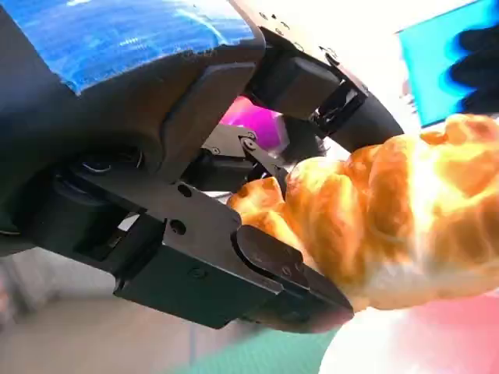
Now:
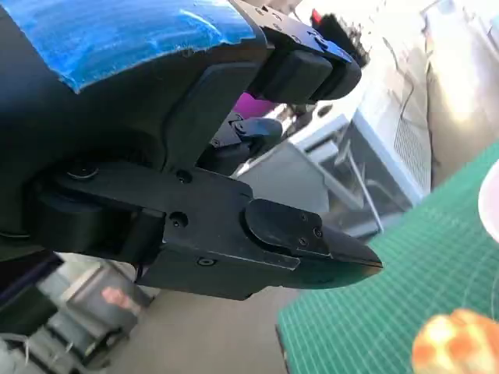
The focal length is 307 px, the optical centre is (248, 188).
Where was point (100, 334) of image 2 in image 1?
out of view
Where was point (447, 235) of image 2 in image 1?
[309, 363]
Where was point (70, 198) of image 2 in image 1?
on the gripper
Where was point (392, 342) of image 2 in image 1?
out of view
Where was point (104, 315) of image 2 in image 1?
out of view
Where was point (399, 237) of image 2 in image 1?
[273, 348]
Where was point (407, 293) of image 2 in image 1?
out of view
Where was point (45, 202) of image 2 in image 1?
on the gripper
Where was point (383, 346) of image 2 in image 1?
out of view
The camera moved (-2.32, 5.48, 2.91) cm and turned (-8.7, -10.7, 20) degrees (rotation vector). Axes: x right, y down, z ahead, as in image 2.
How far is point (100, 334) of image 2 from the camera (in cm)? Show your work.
Same point in image 1: out of view, so can't triangulate
Depth ≈ 251.2 cm
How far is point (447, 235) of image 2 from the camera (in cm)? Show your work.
Same point in image 1: (309, 363)
Lens distortion: small
Without the rotation = (309, 363) rotated by (8.7, 10.7, -20) degrees = (414, 276)
Shift in y = 276 - 235 = 41 px
Pixels from centre = 276 - 188 = 88 px
Depth = (focal length · move down - pixels from centre · move ahead) / shift = (307 · 5.48 - 88 · 2.91) / 41 = (1682.36 - 256.08) / 41 = 1426.28 / 41 = 34.8 cm
